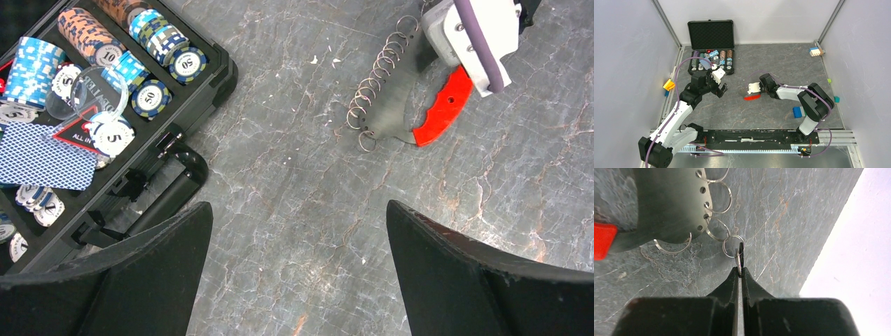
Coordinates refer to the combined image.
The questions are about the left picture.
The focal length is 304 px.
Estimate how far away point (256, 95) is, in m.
0.352
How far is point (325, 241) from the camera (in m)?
0.313
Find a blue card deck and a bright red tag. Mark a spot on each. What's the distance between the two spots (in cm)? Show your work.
Blue card deck: pixel (45, 158), depth ≈ 30.3 cm
Bright red tag: pixel (443, 105), depth ≈ 31.3 cm
Difference in the image plane ≈ 40.9 cm
Depth difference = 31.3 − 30.3 = 1.0 cm
Distance = √(difference in the image plane² + depth difference²) = √(40.9² + 1.0²) = 40.9 cm
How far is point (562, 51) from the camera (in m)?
0.313
